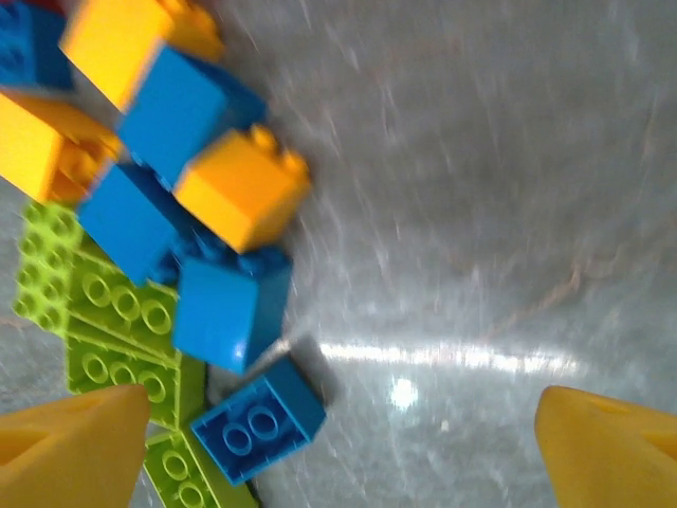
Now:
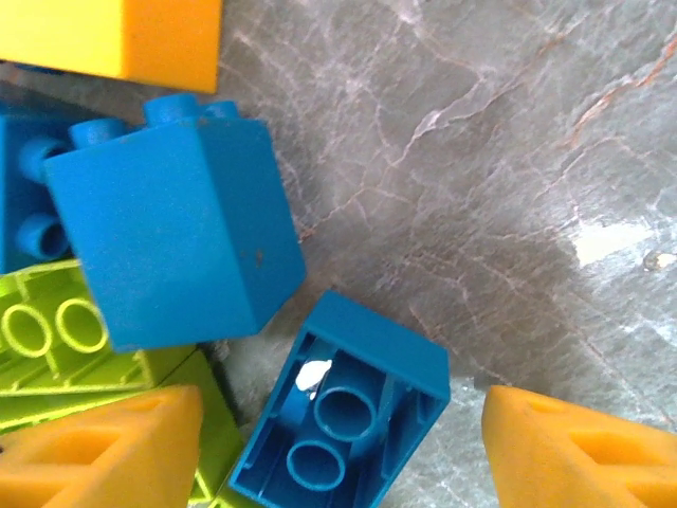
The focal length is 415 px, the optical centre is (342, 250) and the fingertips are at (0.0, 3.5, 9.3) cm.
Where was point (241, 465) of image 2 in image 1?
[201, 422]
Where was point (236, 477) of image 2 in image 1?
[196, 427]
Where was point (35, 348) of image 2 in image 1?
[126, 315]
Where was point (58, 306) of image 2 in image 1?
[150, 304]
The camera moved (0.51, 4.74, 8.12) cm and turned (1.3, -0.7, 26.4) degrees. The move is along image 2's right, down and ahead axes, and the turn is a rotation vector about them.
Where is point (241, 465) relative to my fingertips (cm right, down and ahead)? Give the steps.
In image 1: (201, 422)
Lens distortion: small
With the camera's turn undone = (201, 422) rotated by (-1.3, 0.7, -26.4) degrees = (299, 477)
Shift in x = 299 - 241 = 58 px
Pixels from centre = 299 - 342 = -43 px
Depth = (focal length * move right - pixels from centre * move ahead) / shift = (415 * 0.51 - (-43) * 8.12) / 58 = (211.65 - (-349.16)) / 58 = 560.81 / 58 = 9.7 cm
Right of the camera = (x - centre x) * depth / focal length = (241 - 342) * 9.7 / 415 = -2.4 cm
Down from the camera = (y - centre y) * depth / focal length = (465 - 250) * 9.7 / 415 = 5.0 cm
From the fingertips = (right, down, depth) - fingertips = (-2.4, 5.0, 9.7) - (0.0, 3.5, 9.3) = (-2.4, 1.5, 0.4) cm
Would closing now pinch that exact spot? maybe
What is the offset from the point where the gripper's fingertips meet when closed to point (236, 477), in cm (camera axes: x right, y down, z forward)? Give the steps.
In image 1: (196, 427)
Lens distortion: small
With the camera's turn undone = (196, 427) rotated by (-1.3, 0.7, -26.4) degrees = (297, 483)
Shift in x = 297 - 236 = 61 px
Pixels from centre = 297 - 342 = -45 px
Depth = (focal length * move right - pixels from centre * move ahead) / shift = (415 * 0.51 - (-45) * 8.12) / 61 = (211.65 - (-365.4)) / 61 = 577.05 / 61 = 9.5 cm
Right of the camera = (x - centre x) * depth / focal length = (236 - 342) * 9.5 / 415 = -2.4 cm
Down from the camera = (y - centre y) * depth / focal length = (477 - 250) * 9.5 / 415 = 5.2 cm
From the fingertips = (right, down, depth) - fingertips = (-2.4, 5.2, 9.5) - (0.0, 3.5, 9.3) = (-2.4, 1.7, 0.2) cm
Would closing now pinch that exact spot? maybe
